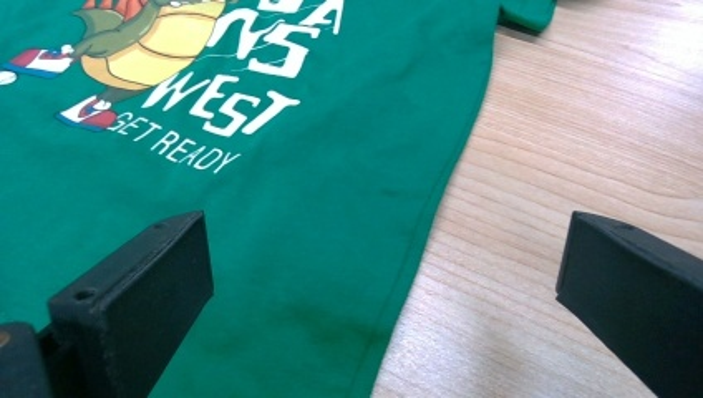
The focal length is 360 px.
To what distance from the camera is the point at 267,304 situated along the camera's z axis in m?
0.118

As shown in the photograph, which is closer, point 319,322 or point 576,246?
point 576,246

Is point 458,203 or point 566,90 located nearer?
point 458,203

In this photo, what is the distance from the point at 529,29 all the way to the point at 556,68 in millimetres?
35

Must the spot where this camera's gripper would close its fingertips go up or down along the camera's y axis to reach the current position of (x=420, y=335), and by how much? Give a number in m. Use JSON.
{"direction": "down", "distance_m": 0.037}

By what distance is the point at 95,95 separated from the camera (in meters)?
0.179

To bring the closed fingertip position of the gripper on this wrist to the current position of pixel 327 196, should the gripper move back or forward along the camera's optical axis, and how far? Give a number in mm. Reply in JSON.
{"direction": "forward", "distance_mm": 29}

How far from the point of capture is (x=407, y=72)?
180 mm

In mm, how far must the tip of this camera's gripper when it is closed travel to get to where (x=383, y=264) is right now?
21

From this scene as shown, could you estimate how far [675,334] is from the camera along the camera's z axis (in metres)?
0.062

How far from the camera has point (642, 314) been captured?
0.223ft

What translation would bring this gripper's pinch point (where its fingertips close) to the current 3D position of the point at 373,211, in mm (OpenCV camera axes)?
(0, -2, 24)

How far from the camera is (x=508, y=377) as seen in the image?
0.351ft

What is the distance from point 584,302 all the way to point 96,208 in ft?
0.542

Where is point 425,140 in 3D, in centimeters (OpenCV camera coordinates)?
(3.2, -2.5, 15.6)

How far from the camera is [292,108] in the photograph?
168mm

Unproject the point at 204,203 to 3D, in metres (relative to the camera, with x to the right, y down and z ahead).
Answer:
(-0.057, 0.002, 0.140)

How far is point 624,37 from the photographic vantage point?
197 millimetres

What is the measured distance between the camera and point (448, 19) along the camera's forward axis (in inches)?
7.95

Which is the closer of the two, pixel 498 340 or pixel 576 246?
pixel 576 246

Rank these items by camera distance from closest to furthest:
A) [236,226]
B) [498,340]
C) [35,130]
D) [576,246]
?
[576,246] → [498,340] → [236,226] → [35,130]

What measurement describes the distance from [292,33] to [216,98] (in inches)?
2.38

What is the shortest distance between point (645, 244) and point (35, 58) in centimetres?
27.9

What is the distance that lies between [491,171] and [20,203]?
0.628 ft

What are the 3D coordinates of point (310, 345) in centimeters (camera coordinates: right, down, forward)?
(-1.2, 4.5, 11.1)

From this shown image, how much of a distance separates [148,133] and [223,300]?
0.297ft

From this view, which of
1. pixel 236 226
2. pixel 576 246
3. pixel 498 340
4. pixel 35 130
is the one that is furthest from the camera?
pixel 35 130
